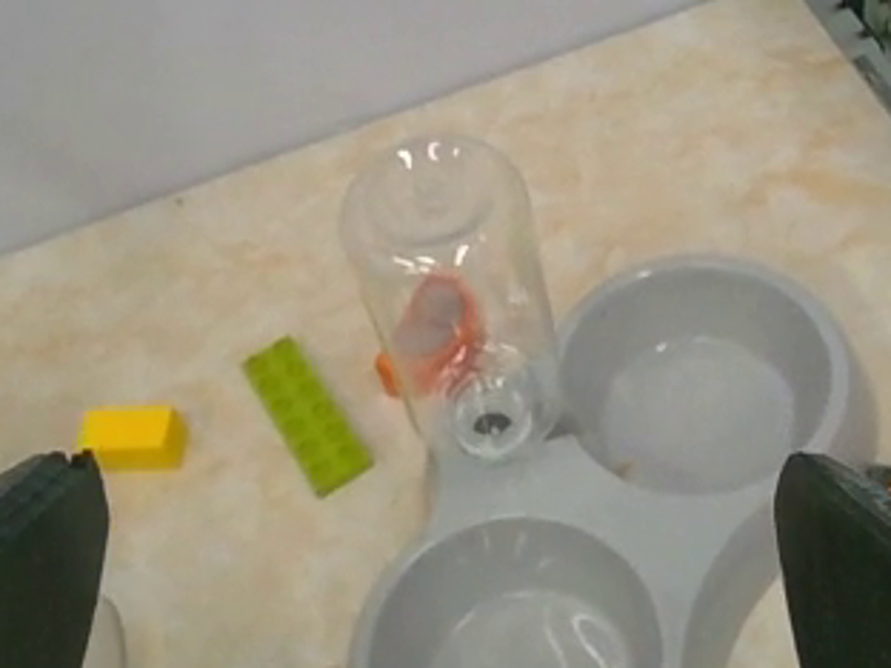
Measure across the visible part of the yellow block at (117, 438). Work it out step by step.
Physical span ~ 5.5 cm
Opposite edges: (81, 438), (184, 438)
Span in pixels = 184 - 81 = 103 px
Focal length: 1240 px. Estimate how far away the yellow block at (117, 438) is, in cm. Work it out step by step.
Depth = focal length * physical span / span in pixels = 1240 * 5.5 / 103 = 66.2 cm
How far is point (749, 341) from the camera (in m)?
0.61
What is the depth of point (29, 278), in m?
0.76
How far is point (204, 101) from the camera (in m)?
0.74
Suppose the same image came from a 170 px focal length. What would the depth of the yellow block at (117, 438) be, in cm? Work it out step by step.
Depth = focal length * physical span / span in pixels = 170 * 5.5 / 103 = 9.1 cm
